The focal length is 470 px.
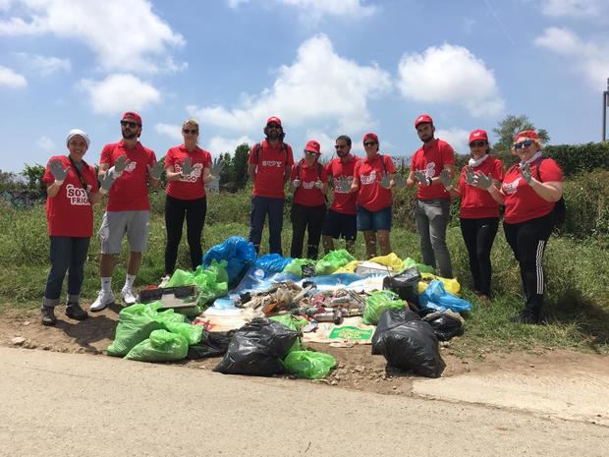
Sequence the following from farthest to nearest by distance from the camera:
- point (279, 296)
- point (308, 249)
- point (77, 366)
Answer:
point (308, 249), point (279, 296), point (77, 366)

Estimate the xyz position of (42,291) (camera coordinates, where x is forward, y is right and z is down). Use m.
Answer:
(6.04, -3.34, 0.80)

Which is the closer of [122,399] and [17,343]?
[122,399]

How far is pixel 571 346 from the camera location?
14.3 ft

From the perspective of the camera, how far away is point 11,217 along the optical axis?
10.4 metres

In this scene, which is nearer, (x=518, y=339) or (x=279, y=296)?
(x=518, y=339)

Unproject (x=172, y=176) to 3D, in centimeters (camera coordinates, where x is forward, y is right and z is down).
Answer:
(573, -160, -63)

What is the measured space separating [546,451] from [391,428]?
2.65 ft

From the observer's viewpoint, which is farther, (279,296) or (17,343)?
(279,296)

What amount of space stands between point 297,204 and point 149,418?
4.38 meters

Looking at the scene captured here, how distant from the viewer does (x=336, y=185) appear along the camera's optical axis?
22.4 feet

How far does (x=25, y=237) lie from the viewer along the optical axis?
7.66 m

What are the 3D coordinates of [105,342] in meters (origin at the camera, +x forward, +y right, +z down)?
(4.57, -1.92, 1.10)

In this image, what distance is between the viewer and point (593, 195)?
381 inches

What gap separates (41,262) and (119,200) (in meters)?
3.03

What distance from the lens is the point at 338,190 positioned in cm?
679

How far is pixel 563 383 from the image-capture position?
3504mm

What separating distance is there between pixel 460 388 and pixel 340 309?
6.55 ft

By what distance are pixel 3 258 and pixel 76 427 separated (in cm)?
570

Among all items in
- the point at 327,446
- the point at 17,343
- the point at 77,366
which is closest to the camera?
the point at 327,446

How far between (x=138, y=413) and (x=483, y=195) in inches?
163

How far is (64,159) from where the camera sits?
4832 mm

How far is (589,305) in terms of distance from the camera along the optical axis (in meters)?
5.22
